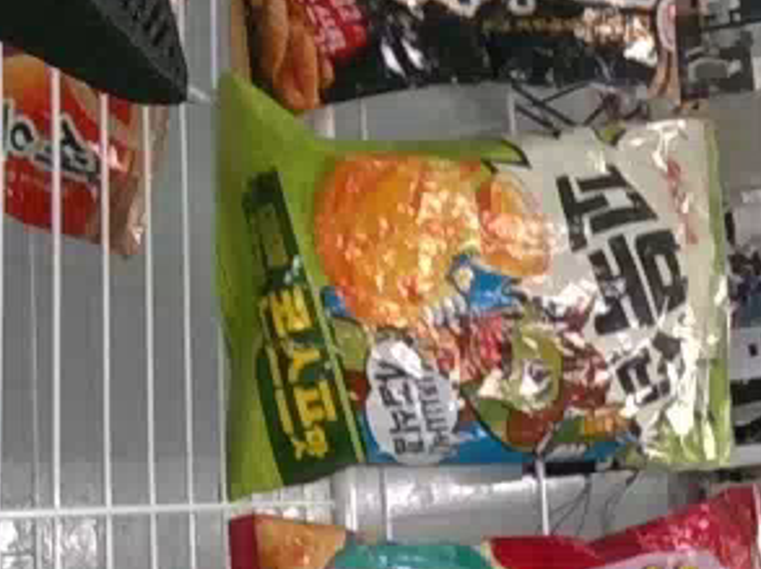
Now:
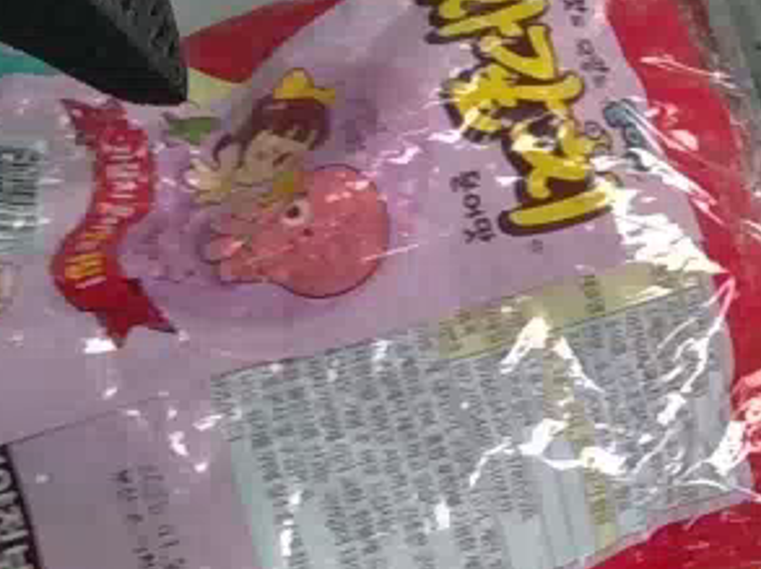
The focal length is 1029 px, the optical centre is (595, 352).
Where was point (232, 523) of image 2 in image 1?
out of view
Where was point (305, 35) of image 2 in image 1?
out of view
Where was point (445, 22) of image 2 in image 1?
out of view
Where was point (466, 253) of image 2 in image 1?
out of view
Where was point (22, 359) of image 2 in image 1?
out of view
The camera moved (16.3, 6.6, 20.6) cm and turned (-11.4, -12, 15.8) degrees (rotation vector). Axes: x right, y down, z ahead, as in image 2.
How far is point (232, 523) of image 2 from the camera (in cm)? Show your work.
In image 1: out of view, so can't triangulate
Estimated depth ≈ 18.8 cm
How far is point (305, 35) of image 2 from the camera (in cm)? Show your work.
In image 1: out of view, so can't triangulate
Estimated depth ≈ 22.7 cm
